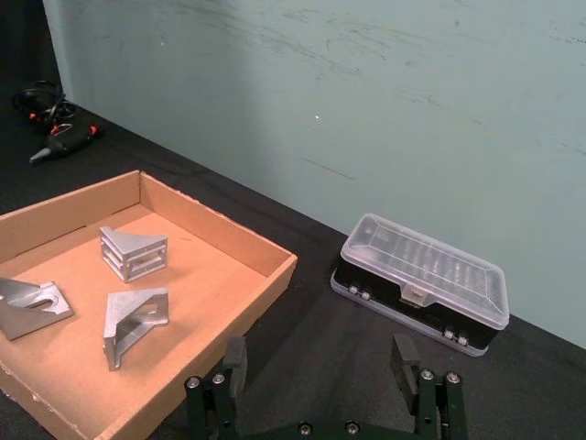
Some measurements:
please estimate depth for the spot at [565, 358]
1: 349 millimeters
2: 603 millimeters

1: 349 millimeters

What's the range from the camera to the angle irons near [133, 252]?
1: 296 millimeters
2: 566 millimeters

1: 296 millimeters

Is the spot at [50, 297] nearer the camera than the box near [230, 242] is?
1: No
2: Yes

2: Yes

Could you work out the distance between the spot at [426, 244] and the angle irons near [133, 252]?
1: 136 millimeters
2: 282 millimeters

2: 282 millimeters

I want to know how far the spot at [207, 172] is from the camera.
1: 494 millimeters
2: 254 millimeters
3: 1873 millimeters
4: 962 millimeters

1: 494 millimeters

The spot at [266, 33] closer than 1000 millimeters to the lens?
1: No
2: Yes

2: Yes

Seen from the camera, which is farther off, the spot at [426, 244] or the spot at [386, 415]?
1: the spot at [426, 244]
2: the spot at [386, 415]

1: the spot at [426, 244]

quick q: the spot at [414, 255] under 600 millimeters from the cam?
1: No
2: Yes

2: Yes

